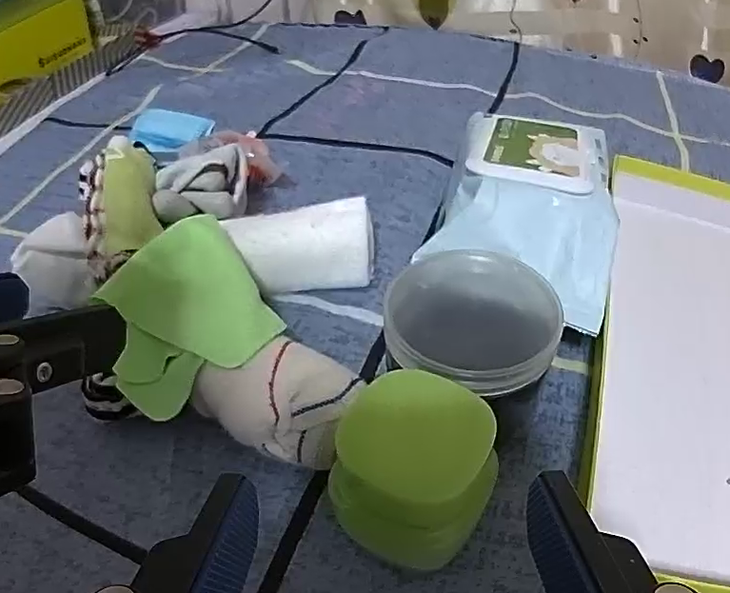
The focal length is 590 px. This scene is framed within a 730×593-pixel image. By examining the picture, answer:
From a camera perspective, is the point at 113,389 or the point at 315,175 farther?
the point at 315,175

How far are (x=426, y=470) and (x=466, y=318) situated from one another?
0.072m

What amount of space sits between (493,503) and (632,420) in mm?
79

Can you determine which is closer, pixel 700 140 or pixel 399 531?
pixel 399 531

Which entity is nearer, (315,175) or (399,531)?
(399,531)

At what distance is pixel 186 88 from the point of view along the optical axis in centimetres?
55.1

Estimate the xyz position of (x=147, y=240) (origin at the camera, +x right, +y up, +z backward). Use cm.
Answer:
(-10.4, 2.8, -26.5)

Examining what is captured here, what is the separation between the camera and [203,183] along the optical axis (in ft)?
1.016

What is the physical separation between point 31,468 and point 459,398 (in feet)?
0.443

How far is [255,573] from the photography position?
20.3cm

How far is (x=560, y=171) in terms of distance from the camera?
0.269 m

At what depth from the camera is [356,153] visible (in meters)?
0.424

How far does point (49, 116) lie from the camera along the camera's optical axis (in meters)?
0.532

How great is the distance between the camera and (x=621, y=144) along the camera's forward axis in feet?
1.449

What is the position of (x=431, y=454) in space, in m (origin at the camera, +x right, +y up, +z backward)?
(0.020, -0.049, -0.176)

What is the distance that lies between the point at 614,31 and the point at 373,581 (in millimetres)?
712

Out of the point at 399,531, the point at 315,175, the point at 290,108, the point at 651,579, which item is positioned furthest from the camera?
the point at 290,108

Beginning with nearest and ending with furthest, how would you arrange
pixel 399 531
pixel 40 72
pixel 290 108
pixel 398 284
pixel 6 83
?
pixel 399 531 → pixel 398 284 → pixel 290 108 → pixel 6 83 → pixel 40 72

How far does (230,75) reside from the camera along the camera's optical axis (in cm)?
56.6

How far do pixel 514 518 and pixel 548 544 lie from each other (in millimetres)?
129

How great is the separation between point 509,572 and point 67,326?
173mm

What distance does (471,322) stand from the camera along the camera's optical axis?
0.734 ft

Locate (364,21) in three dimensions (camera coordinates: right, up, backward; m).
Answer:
(-0.004, 0.350, -0.688)
